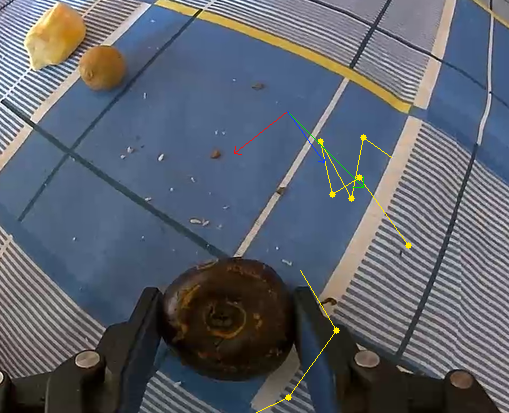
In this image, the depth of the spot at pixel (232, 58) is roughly 16.0 cm.
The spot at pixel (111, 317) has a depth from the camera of 11.9 cm.
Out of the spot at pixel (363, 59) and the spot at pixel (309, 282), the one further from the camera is the spot at pixel (363, 59).
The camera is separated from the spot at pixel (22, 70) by 16.1 cm.
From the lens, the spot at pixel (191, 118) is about 14.8 cm away.
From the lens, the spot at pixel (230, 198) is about 13.6 cm away.
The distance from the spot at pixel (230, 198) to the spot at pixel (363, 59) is 10.5 cm.
